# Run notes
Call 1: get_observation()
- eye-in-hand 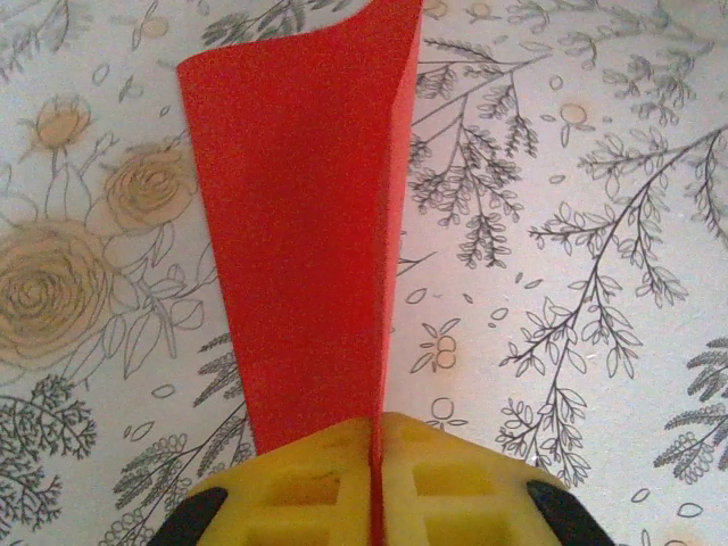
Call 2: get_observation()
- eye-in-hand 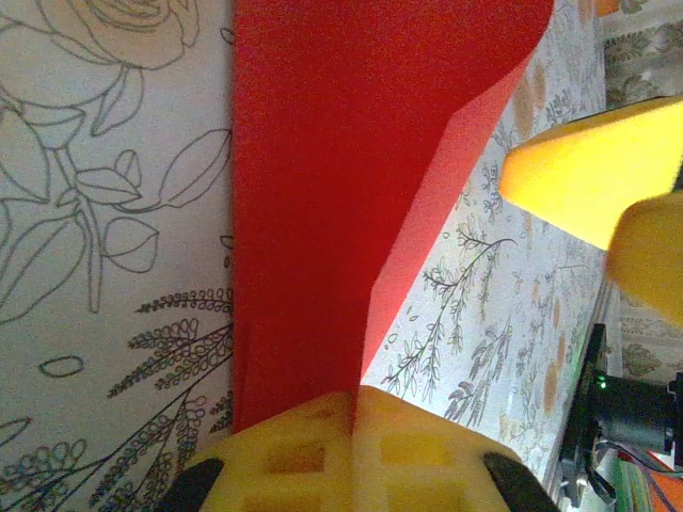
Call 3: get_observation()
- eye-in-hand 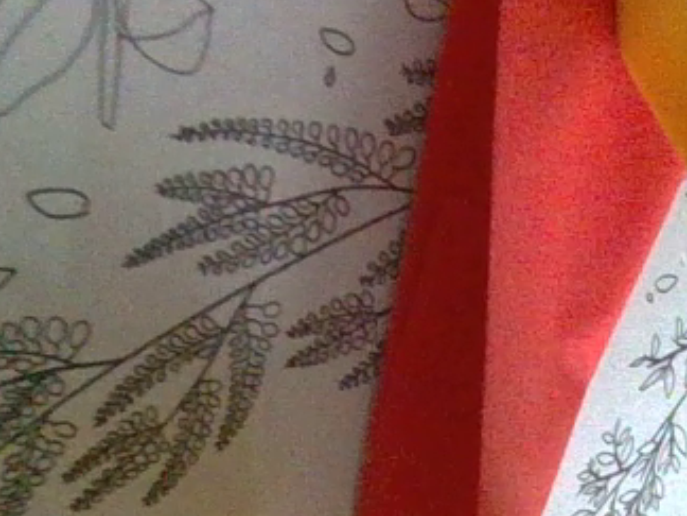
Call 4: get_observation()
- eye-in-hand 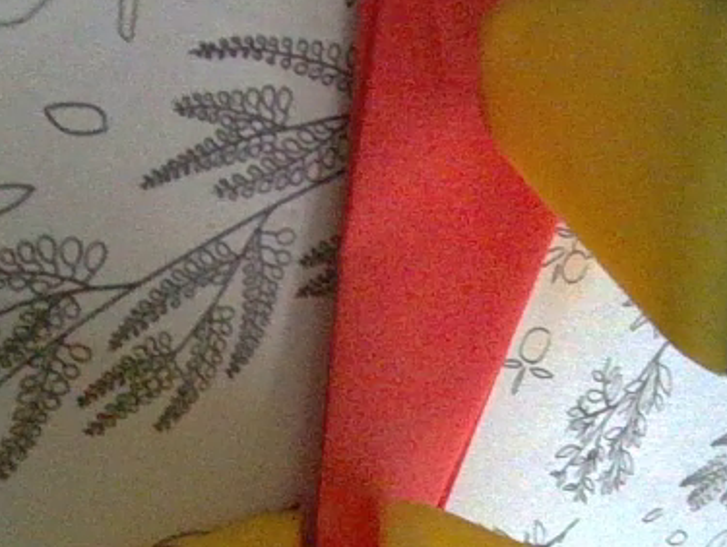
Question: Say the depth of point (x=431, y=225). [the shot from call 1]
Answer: It's roughly 5.2 inches from the lens.

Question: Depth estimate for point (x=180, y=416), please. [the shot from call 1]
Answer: It's 4.3 inches away.

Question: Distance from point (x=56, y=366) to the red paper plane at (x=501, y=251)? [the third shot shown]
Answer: Just about 2.1 inches.

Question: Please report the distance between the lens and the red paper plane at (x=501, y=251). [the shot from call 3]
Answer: It's about 4.1 inches away.

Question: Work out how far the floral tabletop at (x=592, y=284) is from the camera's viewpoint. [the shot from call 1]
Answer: The camera is 5.1 inches from the floral tabletop at (x=592, y=284).

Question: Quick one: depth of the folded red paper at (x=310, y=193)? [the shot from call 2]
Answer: Maybe 3.4 inches.

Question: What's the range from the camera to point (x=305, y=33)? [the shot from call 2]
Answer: Depth: 3.4 inches.

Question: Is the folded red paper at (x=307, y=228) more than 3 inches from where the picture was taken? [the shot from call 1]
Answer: yes

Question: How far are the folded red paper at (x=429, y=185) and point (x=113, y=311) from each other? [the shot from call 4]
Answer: It comes to 1.6 inches.

